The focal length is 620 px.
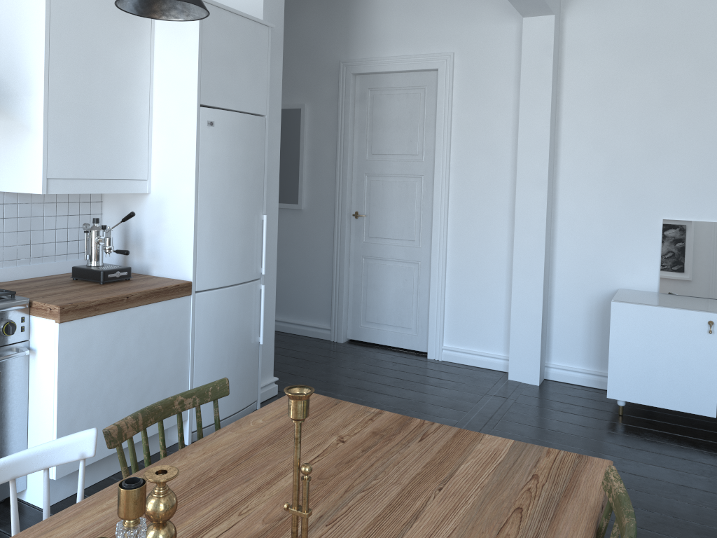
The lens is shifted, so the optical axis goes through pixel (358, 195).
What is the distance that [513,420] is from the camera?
3.78 metres

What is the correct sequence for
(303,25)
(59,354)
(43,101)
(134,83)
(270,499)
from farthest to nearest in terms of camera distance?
(303,25), (134,83), (43,101), (59,354), (270,499)

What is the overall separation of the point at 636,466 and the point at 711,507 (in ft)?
1.40

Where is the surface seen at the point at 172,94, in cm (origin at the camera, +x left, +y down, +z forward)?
(100, -54, 331)

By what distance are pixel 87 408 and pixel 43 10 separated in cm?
179

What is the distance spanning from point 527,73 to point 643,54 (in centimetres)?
78

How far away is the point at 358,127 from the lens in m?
5.39

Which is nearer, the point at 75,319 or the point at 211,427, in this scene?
the point at 75,319

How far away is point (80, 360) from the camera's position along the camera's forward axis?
2.67m

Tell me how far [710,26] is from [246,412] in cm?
388

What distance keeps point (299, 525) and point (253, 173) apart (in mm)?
2522

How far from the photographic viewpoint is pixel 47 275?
10.7ft

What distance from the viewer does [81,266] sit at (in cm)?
318

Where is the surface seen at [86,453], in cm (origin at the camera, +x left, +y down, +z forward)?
(63, 60, 144)

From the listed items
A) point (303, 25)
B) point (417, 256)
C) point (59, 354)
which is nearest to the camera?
point (59, 354)

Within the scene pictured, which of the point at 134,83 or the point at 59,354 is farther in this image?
the point at 134,83

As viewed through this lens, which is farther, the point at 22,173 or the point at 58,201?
the point at 58,201

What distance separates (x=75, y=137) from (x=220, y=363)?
1.43 m

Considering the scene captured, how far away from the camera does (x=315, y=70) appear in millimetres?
5534

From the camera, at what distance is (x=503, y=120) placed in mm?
4744

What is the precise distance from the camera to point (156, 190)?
337 cm

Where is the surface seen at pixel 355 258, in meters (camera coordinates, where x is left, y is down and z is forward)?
(0.03, 0.55, 5.42)

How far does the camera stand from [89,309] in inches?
106
